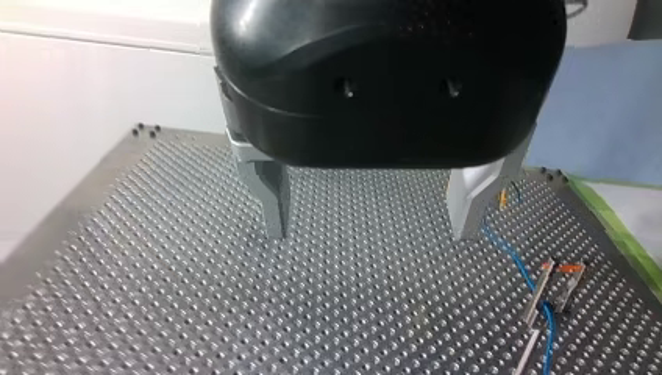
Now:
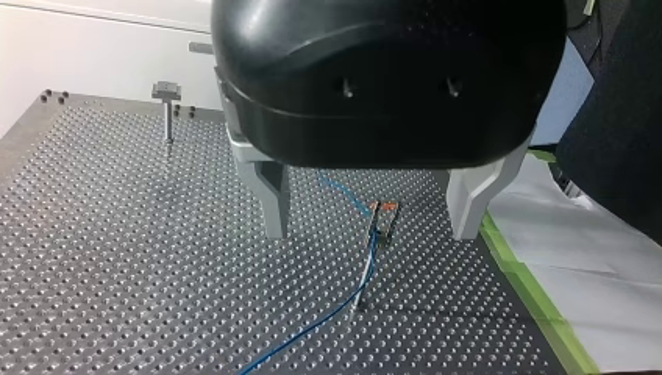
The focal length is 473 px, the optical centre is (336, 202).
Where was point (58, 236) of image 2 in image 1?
[132, 288]
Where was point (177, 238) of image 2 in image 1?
[268, 294]
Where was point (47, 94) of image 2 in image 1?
[139, 128]
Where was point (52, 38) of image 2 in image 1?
[151, 75]
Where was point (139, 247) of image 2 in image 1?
[223, 305]
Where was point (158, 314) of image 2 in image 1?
out of view
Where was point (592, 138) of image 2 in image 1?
out of view
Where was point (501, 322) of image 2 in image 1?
out of view
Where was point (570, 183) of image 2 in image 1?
out of view
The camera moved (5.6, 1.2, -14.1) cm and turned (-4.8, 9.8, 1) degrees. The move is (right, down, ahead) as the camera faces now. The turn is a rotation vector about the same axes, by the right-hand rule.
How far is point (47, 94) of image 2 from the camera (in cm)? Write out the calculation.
Match in image 1: (139, 128)
Lens distortion: small
Without the rotation = (139, 128) rotated by (4.8, -9.8, -1) degrees = (29, 82)
Shift in x = 29 - 47 = -18 px
Pixels from centre = 29 - 336 = -307 px
Depth = (focal length * move right - pixels from centre * move ahead) / shift = (473 * 5.6 - (-307) * (-14.1)) / (-18) = (2648.8 - 4328.7) / (-18) = -1679.9 / (-18) = 93.3 cm
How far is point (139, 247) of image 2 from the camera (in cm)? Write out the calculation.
Match in image 1: (223, 305)
Lens distortion: small
Without the rotation = (223, 305) rotated by (4.8, -9.8, -1) degrees = (137, 271)
Shift in y = 271 - 247 = 24 px
Pixels from centre = 271 - 202 = 69 px
Depth = (focal length * move down - pixels from centre * move ahead) / shift = (473 * 1.2 - 69 * (-14.1)) / 24 = (567.6 - (-972.9)) / 24 = 1540.5 / 24 = 64.2 cm
